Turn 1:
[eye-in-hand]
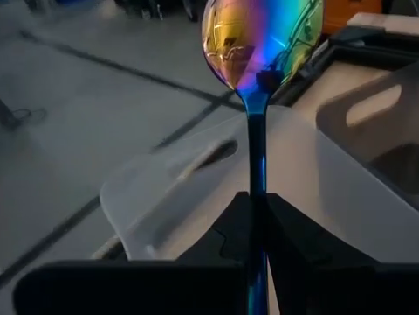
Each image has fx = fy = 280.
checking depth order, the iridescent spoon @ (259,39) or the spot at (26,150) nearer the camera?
The iridescent spoon @ (259,39).
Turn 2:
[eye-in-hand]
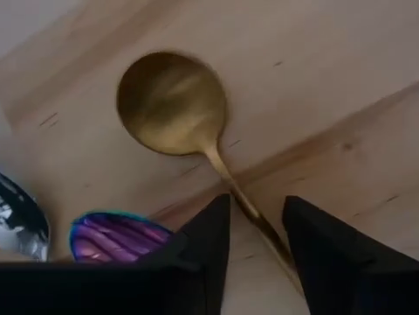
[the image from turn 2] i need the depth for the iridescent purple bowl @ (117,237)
104 millimetres, roughly.
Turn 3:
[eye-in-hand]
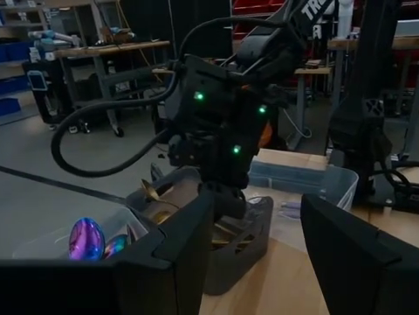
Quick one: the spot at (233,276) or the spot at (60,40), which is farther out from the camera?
The spot at (60,40), I'd say.
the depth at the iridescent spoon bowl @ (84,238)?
Depth: 376 millimetres.
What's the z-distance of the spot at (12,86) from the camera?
I'd say 5118 millimetres.
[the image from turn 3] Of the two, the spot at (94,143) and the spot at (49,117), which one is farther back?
The spot at (49,117) is deeper.
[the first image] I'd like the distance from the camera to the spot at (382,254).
It's 156 millimetres away.
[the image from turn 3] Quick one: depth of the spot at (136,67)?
The spot at (136,67) sits about 3926 millimetres away.
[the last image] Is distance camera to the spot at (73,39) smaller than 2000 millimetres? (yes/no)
no
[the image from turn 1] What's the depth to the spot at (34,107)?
I'd say 2375 millimetres.
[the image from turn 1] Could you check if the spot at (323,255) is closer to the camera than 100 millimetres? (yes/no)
yes
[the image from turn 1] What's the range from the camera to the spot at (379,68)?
Estimated at 351 millimetres.
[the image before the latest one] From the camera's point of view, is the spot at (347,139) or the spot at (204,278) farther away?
That would be the spot at (347,139).
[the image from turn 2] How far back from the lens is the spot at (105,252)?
It's roughly 106 millimetres from the lens.
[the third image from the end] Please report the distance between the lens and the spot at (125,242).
It's roughly 176 millimetres from the lens.
